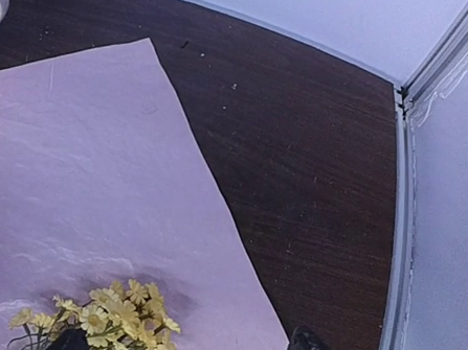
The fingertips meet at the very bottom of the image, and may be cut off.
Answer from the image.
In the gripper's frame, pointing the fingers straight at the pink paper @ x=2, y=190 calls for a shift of 0.166 m to the left and 0.060 m down.
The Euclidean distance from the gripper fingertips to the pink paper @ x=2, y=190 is 0.265 m.
